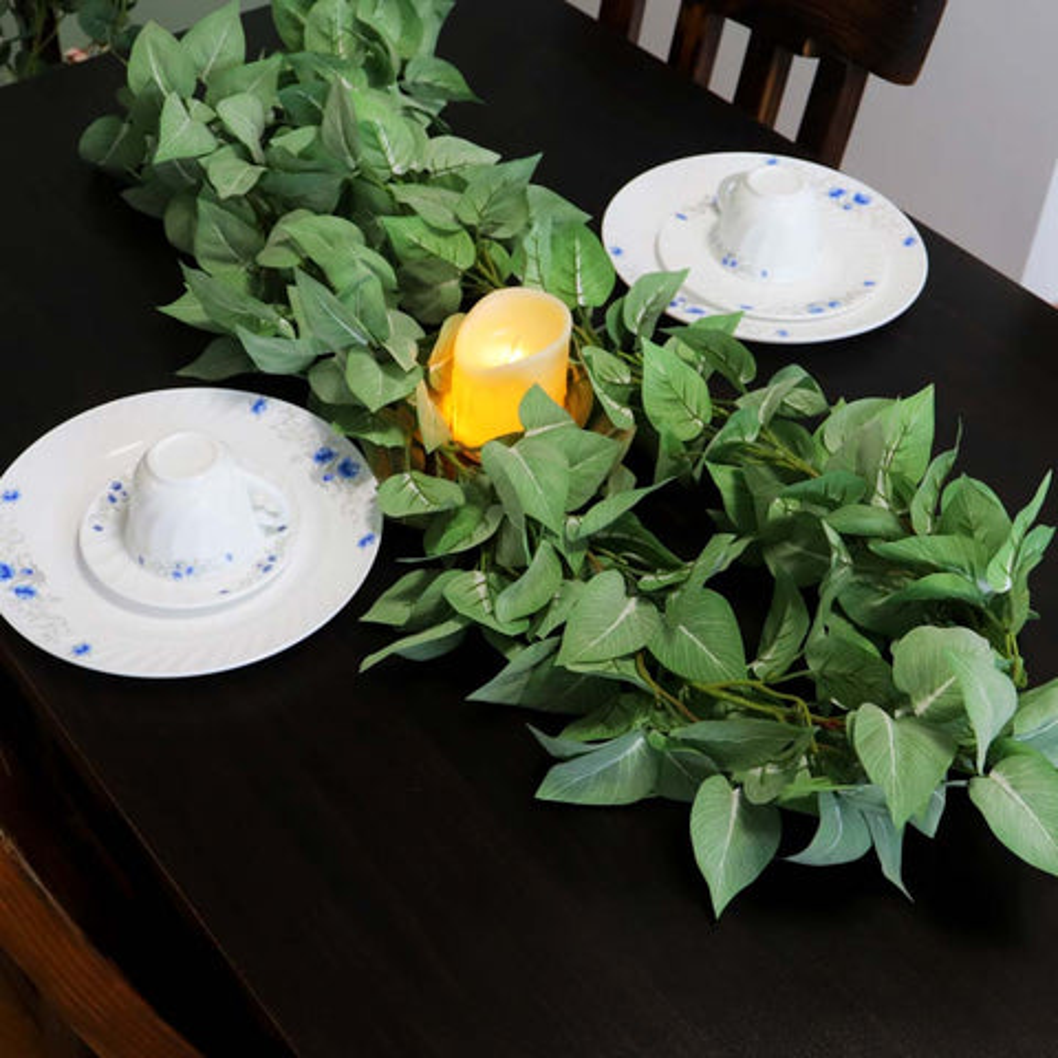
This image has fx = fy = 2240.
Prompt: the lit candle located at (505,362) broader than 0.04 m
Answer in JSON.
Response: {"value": true}

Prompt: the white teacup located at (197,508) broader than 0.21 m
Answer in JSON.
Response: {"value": false}

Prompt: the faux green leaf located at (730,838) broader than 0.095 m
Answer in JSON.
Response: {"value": false}

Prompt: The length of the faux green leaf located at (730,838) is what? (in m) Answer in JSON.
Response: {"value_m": 0.08}

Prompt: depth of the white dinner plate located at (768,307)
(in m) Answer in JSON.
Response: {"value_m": 1.72}

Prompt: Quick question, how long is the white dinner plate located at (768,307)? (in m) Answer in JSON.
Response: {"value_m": 0.26}

